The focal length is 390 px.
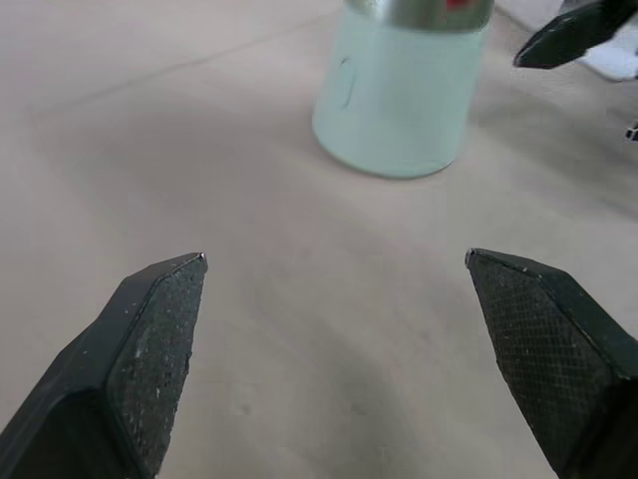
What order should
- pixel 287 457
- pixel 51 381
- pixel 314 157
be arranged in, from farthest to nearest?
pixel 314 157 → pixel 287 457 → pixel 51 381

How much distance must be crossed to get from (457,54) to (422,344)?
0.386 feet

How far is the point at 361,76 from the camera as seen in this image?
16.9 cm

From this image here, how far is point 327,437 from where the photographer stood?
110mm

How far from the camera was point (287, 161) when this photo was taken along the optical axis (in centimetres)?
19.0

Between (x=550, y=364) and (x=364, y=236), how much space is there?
0.10 metres

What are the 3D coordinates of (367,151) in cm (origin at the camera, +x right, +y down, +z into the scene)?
(2.2, -4.0, 18.4)

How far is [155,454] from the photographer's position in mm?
66

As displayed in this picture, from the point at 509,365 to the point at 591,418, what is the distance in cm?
2.1

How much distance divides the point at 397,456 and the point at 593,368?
6.6 centimetres

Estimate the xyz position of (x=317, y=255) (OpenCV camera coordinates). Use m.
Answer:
(-0.001, 0.007, 0.152)

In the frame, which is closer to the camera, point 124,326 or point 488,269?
point 124,326

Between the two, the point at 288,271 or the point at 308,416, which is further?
the point at 288,271

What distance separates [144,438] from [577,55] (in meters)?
0.28

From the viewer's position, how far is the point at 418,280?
0.15 meters

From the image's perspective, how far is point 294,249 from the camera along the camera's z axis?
154 millimetres

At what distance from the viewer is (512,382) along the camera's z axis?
8.0 centimetres

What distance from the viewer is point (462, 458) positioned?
10.7cm

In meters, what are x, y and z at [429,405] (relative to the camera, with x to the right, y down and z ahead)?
(0.033, 0.051, 0.117)

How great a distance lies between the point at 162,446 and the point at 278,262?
0.09 meters

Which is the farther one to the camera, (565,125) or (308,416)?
(565,125)

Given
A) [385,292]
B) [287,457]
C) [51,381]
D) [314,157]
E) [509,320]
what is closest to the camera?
[51,381]

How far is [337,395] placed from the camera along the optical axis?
0.388 ft
